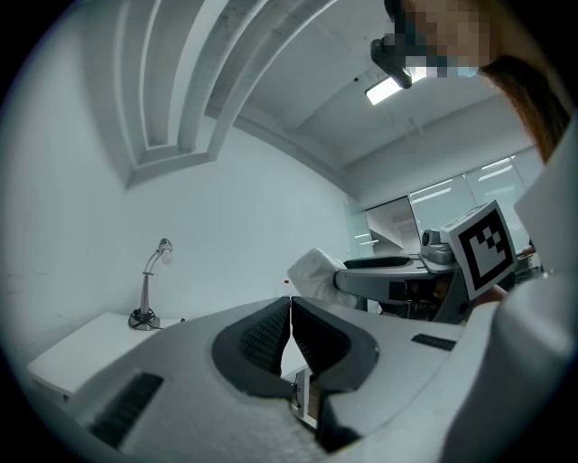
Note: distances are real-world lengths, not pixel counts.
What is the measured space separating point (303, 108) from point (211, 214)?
6.592 feet

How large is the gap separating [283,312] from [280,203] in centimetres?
119.9

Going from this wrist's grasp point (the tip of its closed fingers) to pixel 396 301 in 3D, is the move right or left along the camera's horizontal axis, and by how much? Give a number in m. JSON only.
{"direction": "right", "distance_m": 0.096}

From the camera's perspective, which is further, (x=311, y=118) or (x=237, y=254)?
(x=311, y=118)

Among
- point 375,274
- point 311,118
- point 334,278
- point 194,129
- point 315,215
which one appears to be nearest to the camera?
point 375,274

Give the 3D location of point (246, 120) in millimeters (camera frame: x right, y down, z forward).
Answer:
(-544, -1385, 1400)

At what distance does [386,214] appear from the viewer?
100.39 inches

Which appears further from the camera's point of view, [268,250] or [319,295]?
[268,250]

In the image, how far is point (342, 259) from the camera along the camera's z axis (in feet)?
5.56

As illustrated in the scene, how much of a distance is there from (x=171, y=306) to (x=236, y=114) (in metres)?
1.16

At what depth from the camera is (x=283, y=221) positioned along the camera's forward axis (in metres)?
1.21

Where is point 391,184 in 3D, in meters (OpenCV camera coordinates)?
(1.914, -0.880, 2.144)

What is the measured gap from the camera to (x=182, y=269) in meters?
0.66

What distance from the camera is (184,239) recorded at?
70.2 cm

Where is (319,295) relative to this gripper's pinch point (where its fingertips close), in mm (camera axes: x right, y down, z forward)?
(29, 26, 48)

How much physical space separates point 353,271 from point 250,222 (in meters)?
0.95

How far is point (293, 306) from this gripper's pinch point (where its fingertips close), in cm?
1.4

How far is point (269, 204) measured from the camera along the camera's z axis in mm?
1164

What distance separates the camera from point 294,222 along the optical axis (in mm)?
1303

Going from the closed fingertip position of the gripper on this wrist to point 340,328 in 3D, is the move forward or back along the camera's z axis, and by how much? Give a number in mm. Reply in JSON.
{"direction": "back", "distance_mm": 53}

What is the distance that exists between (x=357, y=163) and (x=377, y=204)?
106.4cm

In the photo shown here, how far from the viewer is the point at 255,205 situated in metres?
1.07

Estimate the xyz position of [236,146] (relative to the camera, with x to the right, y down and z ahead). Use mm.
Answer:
(-484, -772, 1080)

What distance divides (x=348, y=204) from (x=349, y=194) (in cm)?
54.1

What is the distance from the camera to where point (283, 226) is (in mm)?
1203

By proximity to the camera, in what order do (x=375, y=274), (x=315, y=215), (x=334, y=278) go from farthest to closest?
1. (x=315, y=215)
2. (x=334, y=278)
3. (x=375, y=274)

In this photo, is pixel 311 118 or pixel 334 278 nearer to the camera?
pixel 334 278
